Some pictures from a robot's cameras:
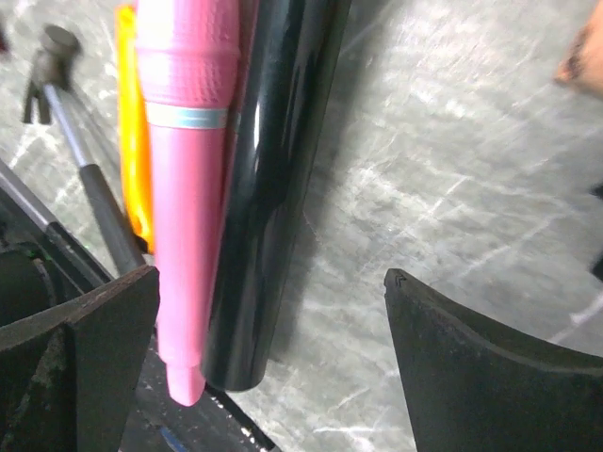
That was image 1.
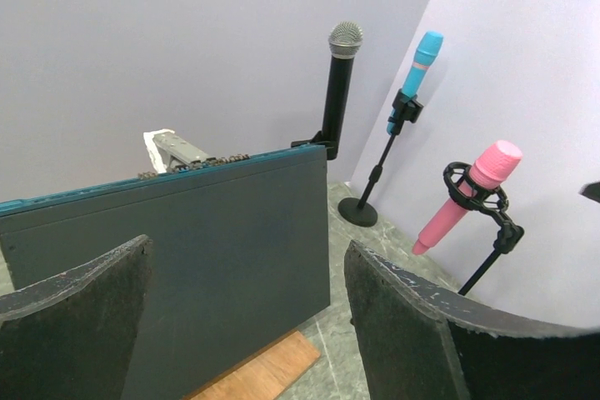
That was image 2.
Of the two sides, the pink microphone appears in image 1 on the left.
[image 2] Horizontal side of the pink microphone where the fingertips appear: left
